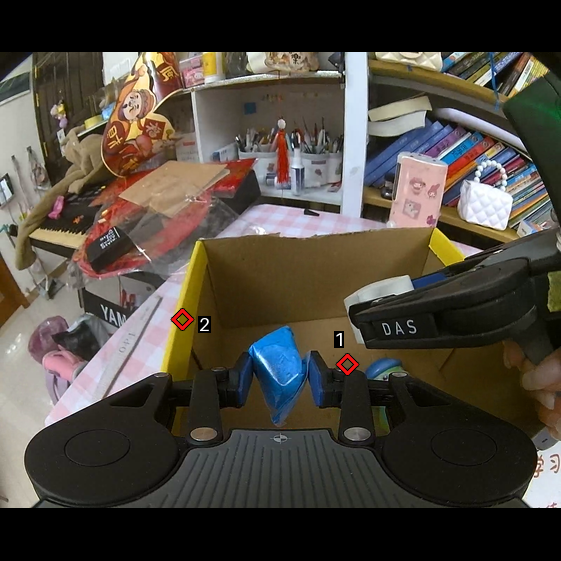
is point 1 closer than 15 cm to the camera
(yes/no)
No.
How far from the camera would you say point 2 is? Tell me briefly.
The depth is 15.4 cm.
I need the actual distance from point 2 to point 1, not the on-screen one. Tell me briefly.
roughly 17.0 cm
